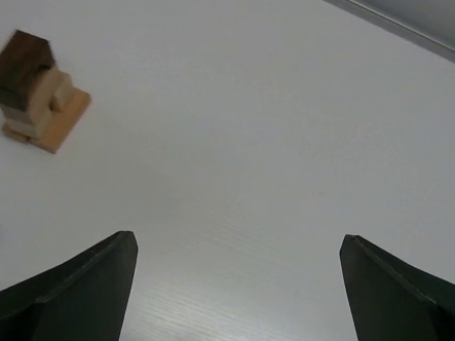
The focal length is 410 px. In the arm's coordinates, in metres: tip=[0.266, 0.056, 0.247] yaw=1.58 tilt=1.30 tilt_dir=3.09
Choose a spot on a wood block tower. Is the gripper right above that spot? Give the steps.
Wood block tower: at (37, 98)
Where the gripper would land: (180, 325)
Error right in the picture ≈ -0.144 m
Error up in the picture ≈ 0.185 m
Picture right, in the arm's axes = (cos(yaw), sin(yaw)) = (cos(1.58), sin(1.58)) = (-0.009, 1.000)
Picture up, in the arm's axes = (-sin(yaw), cos(yaw)) = (-1.000, -0.009)
Move = error right × picture right + error up × picture up = -0.144 × (-0.009, 1.000) + 0.185 × (-1.000, -0.009) = (-0.184, -0.146) m
Goal = tip + move = (0.266, 0.056) + (-0.184, -0.146) = (0.082, -0.090) m
Length of the move = √((-0.184)² + (-0.146)²) = 0.235 m
Lined up (within 0.02 m)? 0.235 ≥ 0.02, so no
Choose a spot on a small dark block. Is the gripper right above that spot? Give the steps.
Small dark block: at (26, 54)
Where the gripper would land: (180, 325)
Error right in the picture ≈ -0.149 m
Error up in the picture ≈ 0.202 m
Picture right, in the arm's axes = (cos(yaw), sin(yaw)) = (cos(1.58), sin(1.58)) = (-0.009, 1.000)
Picture up, in the arm's axes = (-sin(yaw), cos(yaw)) = (-1.000, -0.009)
Move = error right × picture right + error up × picture up = -0.149 × (-0.009, 1.000) + 0.202 × (-1.000, -0.009) = (-0.201, -0.151) m
Goal = tip + move = (0.266, 0.056) + (-0.201, -0.151) = (0.065, -0.095) m
Length of the move = √((-0.201)² + (-0.151)²) = 0.251 m
Lined up (within 0.02 m)? 0.251 ≥ 0.02, so no
